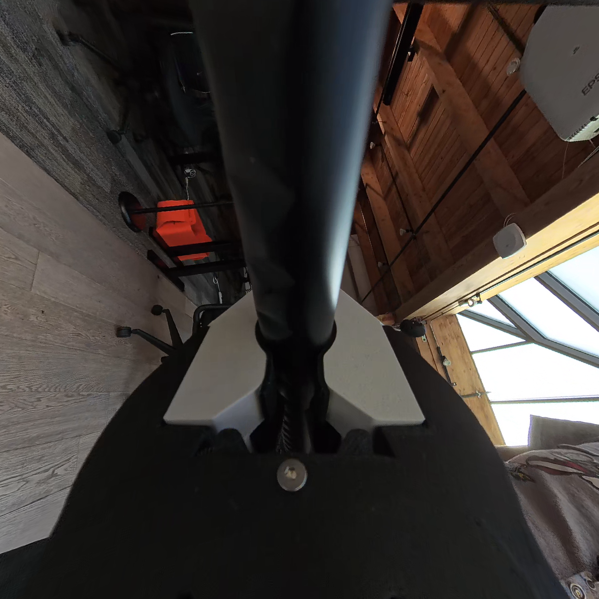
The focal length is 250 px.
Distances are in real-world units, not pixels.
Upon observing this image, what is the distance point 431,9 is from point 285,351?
547.1 cm

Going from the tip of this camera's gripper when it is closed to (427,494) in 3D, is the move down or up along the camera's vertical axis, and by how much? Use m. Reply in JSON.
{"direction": "down", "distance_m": 0.051}

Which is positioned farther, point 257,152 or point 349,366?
point 349,366

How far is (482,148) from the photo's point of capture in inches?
96.63

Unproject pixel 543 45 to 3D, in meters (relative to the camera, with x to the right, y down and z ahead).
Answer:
(1.421, -1.481, 1.463)

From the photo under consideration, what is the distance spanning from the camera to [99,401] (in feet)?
3.663

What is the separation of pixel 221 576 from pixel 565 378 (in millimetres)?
5208

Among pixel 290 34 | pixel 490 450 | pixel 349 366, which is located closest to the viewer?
pixel 290 34

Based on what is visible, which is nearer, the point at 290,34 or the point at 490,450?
the point at 290,34

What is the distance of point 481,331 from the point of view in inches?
173.43

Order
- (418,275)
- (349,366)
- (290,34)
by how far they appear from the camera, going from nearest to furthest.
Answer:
(290,34), (349,366), (418,275)

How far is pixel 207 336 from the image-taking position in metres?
0.090

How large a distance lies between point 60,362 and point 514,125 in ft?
13.119

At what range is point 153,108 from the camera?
2.005 meters

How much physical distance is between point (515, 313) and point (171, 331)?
4.756 m

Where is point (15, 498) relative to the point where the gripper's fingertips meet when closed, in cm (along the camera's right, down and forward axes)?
(-83.7, 60.1, 58.9)

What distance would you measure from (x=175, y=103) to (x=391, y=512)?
6.367 feet

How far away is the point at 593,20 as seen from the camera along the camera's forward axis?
4.073 ft

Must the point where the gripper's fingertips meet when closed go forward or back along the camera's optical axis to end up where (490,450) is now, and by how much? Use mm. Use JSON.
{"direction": "back", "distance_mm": 95}

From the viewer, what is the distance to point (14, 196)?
863 millimetres

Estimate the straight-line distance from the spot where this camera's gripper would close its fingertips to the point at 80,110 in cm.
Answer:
181.4

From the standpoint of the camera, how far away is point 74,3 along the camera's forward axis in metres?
1.336

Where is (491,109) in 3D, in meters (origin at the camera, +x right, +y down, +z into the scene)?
(2.100, -2.079, 2.753)

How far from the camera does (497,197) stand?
2536mm

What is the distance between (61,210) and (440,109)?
176.52 inches

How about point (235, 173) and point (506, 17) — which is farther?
point (506, 17)

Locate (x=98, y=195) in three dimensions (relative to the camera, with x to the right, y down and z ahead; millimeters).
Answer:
(-1042, -540, 1300)
